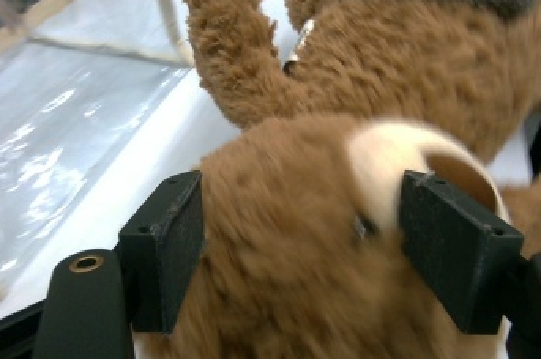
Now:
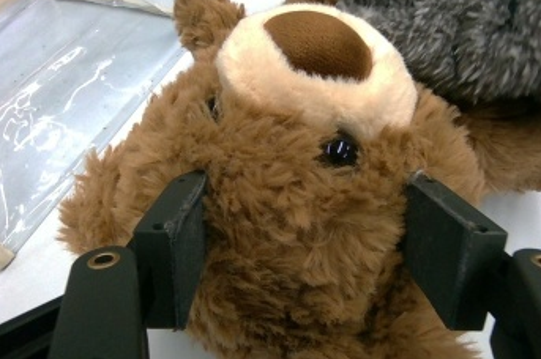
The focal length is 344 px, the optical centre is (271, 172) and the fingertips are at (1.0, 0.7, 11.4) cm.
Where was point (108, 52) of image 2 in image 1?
[97, 95]
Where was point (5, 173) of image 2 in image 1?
out of view
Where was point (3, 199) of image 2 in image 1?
out of view
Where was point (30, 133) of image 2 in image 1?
[22, 173]
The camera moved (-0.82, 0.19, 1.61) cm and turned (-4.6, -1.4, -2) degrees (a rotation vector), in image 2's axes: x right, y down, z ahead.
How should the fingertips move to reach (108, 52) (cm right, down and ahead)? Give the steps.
Same point in image 1: (97, 95)
Lens distortion: small
With the camera's turn undone = (97, 95) rotated by (4.6, 1.4, 2) degrees = (107, 61)
Shift in y = 61 − 52 = 9 px, too small to triangulate
Depth ≈ 29.1 cm
Right of the camera ≈ -14.0 cm
Down from the camera ≈ -10.2 cm
From the fingertips = (right, down, depth) − fingertips = (-14.0, -10.2, 29.1) − (1.0, 0.7, 11.4) = (-15.0, -10.9, 17.7) cm
Between the fingers? no
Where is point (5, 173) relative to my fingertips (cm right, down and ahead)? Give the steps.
Same point in image 1: out of view, so can't triangulate
Depth ≈ 22.5 cm
Right of the camera ≈ -17.6 cm
Down from the camera ≈ 0.1 cm
From the fingertips = (right, down, depth) − fingertips = (-17.6, 0.1, 22.5) − (1.0, 0.7, 11.4) = (-18.6, -0.6, 11.1) cm
Between the fingers? no
